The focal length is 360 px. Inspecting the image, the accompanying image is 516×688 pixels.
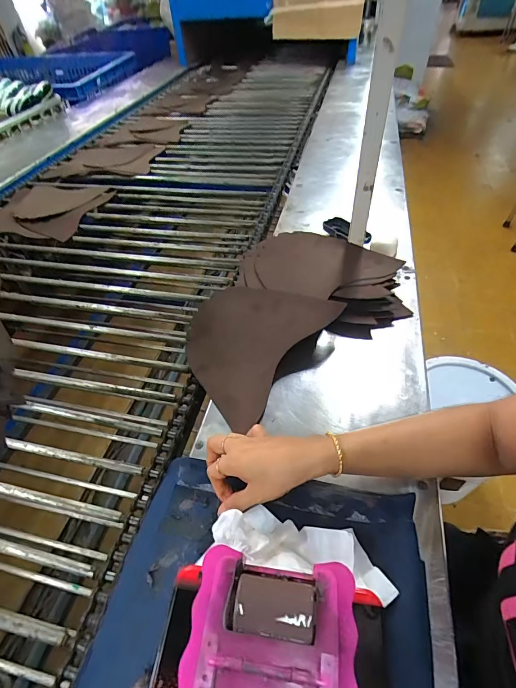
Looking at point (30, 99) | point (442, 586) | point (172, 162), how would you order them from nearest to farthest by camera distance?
point (442, 586) → point (172, 162) → point (30, 99)

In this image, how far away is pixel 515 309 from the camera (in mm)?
1564

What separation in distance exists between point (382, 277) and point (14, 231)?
0.896 m

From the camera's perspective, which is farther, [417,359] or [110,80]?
[110,80]

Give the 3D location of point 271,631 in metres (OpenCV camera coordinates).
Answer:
(0.009, 0.184, 0.227)

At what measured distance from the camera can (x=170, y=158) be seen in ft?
3.941

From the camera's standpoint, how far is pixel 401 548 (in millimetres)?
354

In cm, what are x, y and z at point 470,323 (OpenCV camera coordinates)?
(91.8, -8.9, 153.7)

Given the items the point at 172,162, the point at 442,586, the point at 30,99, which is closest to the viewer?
the point at 442,586

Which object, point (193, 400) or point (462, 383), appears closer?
point (193, 400)

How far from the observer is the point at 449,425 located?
37.0cm

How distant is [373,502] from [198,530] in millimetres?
195

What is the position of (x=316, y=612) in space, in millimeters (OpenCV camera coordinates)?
(38, 176, 234)

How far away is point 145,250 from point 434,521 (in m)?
0.753

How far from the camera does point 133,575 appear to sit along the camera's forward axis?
0.357 metres

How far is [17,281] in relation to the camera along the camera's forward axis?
733 mm

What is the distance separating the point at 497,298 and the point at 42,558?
185.7 centimetres

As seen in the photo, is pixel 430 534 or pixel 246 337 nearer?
pixel 430 534

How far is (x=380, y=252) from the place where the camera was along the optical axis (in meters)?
0.680

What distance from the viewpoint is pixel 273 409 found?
19.30 inches

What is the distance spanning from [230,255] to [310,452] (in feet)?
1.820

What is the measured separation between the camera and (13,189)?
1.068 meters

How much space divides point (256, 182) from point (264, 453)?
0.921 m
